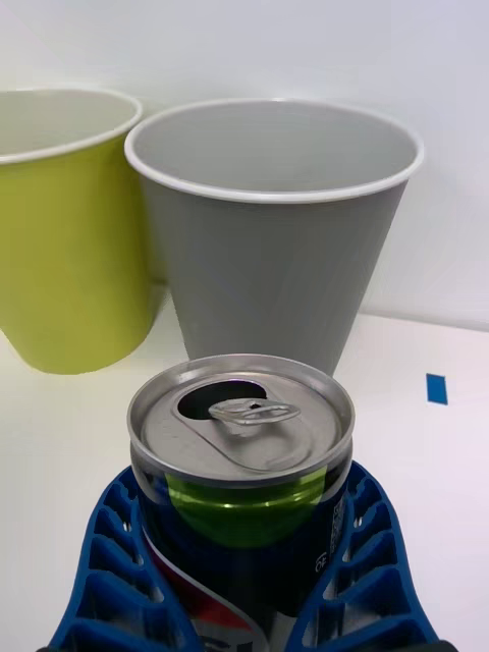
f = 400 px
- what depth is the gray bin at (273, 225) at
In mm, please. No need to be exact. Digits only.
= 219
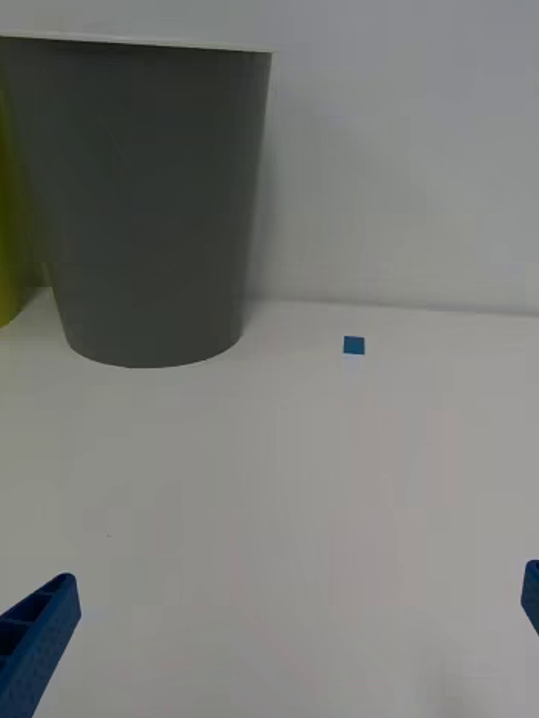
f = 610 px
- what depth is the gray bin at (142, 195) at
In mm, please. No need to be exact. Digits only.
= 422
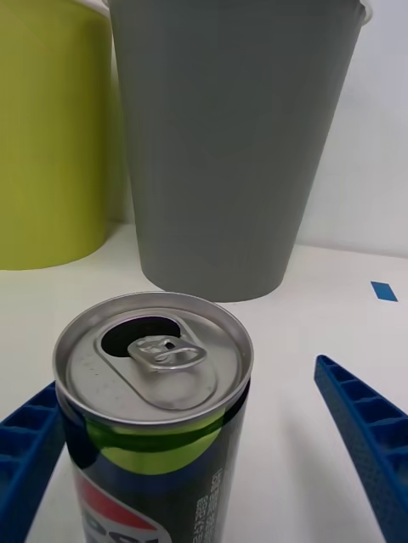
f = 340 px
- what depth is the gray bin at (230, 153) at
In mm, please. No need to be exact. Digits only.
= 233
